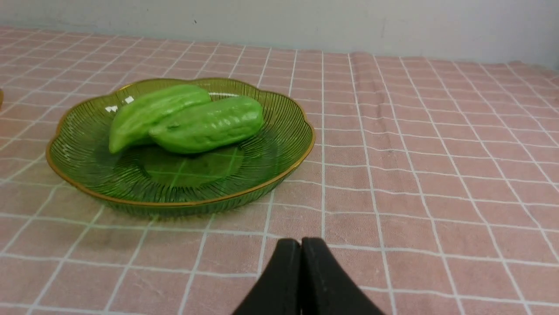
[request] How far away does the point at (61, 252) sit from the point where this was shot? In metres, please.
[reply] 0.306 m
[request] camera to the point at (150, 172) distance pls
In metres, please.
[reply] 0.388 m
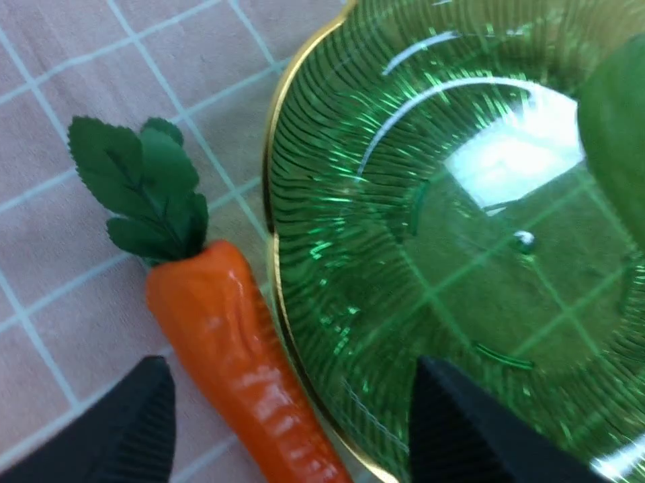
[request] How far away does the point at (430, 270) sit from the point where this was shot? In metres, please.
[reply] 0.274 m
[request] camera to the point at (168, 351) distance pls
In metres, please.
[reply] 0.234 m
